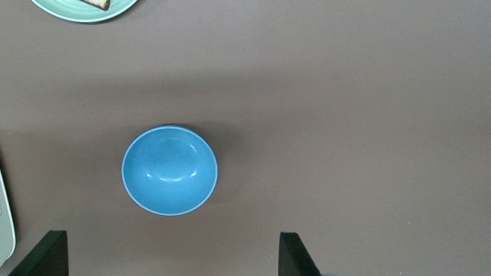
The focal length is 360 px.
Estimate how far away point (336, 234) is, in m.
0.591
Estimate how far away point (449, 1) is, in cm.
49.8
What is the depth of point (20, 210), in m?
0.569
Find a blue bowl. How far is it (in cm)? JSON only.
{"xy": [169, 169], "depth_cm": 55.2}
